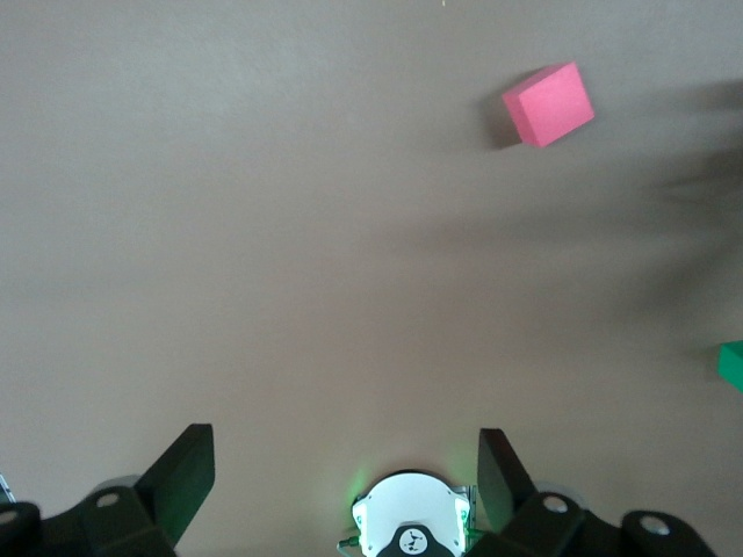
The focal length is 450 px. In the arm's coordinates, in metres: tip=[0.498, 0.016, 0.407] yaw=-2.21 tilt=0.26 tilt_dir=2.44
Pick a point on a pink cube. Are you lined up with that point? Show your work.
Pink cube: at (548, 105)
Going straight down, the gripper lands at: (370, 218)
Gap right in the picture ≈ 0.180 m
Gap up in the picture ≈ 0.125 m
Picture right, in the arm's axes = (cos(yaw), sin(yaw)) = (cos(-2.21), sin(-2.21)) = (-0.597, -0.803)
Picture up, in the arm's axes = (-sin(yaw), cos(yaw)) = (0.803, -0.597)
Move = gap right · picture right + gap up · picture up = 0.180 · (-0.597, -0.803) + 0.125 · (0.803, -0.597) = (-0.007, -0.219) m
Target = tip + move = (0.498, 0.016) + (-0.007, -0.219) = (0.491, -0.203) m
Distance to move = √((-0.007)² + (-0.219)²) = 0.219 m
Lined up (within 0.02 m)? 0.219 ≥ 0.02, so no
